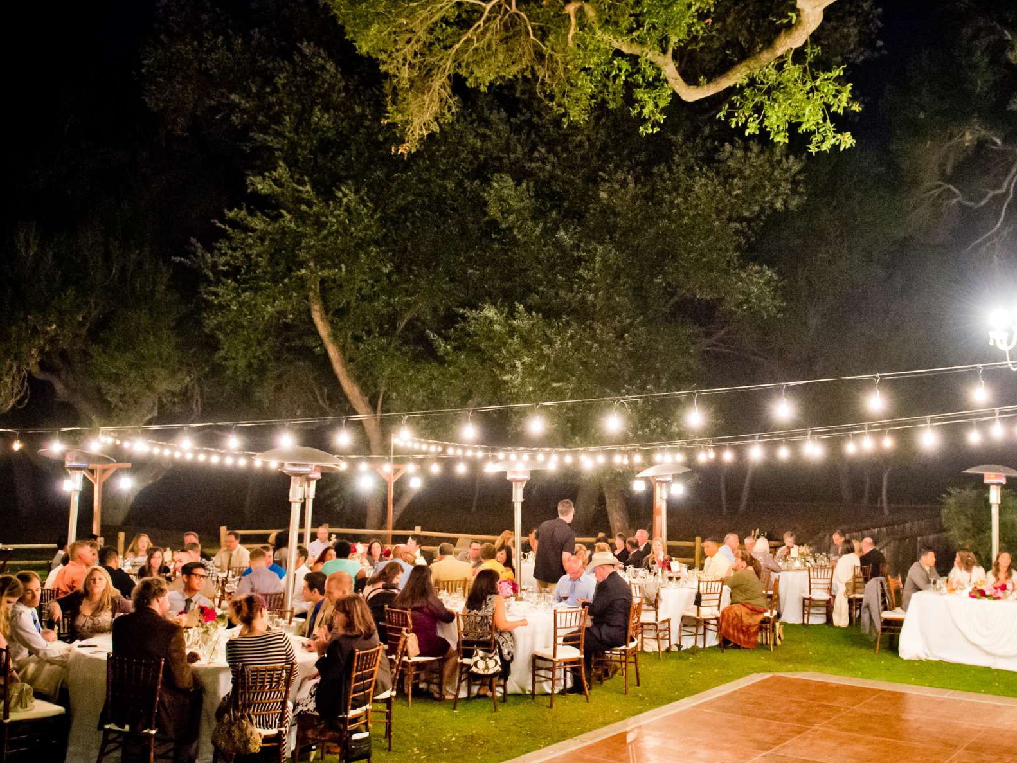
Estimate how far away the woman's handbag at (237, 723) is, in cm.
532.0
